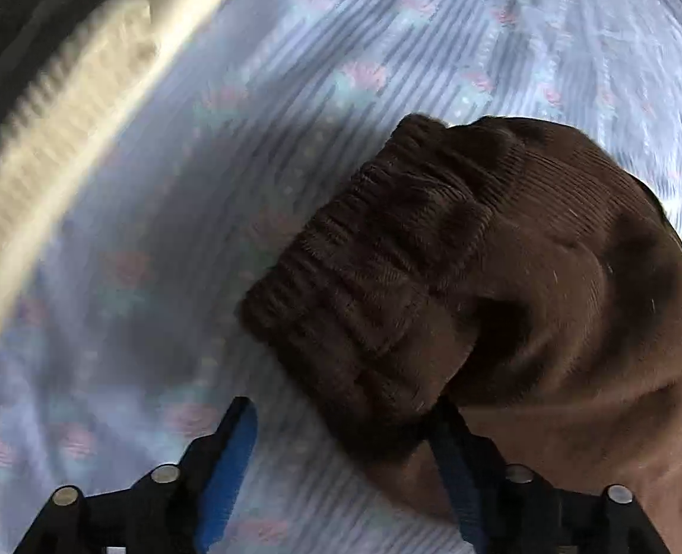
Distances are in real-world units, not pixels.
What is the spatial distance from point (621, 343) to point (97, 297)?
8.33 inches

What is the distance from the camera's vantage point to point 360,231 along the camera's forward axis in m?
0.11

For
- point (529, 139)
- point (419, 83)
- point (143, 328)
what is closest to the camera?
point (529, 139)

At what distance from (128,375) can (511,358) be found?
0.480 ft

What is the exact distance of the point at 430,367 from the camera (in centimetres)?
9.9

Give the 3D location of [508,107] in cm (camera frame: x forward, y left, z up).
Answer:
(18.1, -9.7, 10.2)

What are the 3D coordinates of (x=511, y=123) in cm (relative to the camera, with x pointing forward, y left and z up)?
(11.4, -6.2, 5.8)

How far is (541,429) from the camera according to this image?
0.12 m

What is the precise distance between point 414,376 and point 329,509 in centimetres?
9.1

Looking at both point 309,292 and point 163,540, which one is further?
point 309,292

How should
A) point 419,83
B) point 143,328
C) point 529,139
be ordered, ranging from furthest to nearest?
point 419,83 > point 143,328 > point 529,139

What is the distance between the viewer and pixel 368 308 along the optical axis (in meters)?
0.10

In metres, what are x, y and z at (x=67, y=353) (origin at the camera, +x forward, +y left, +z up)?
(0.128, 0.124, -0.031)

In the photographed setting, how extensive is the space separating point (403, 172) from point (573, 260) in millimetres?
61

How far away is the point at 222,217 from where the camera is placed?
14.4 centimetres

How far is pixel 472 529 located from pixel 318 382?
6.2 cm

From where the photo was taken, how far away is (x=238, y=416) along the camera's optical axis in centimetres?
10.0

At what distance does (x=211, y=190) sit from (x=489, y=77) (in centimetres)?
16.8

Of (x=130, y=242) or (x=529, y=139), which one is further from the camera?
(x=130, y=242)

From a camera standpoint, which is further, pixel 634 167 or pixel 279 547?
pixel 634 167

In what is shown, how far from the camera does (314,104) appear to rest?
15.8cm

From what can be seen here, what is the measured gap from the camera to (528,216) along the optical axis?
0.10 meters

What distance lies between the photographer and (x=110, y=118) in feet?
0.44
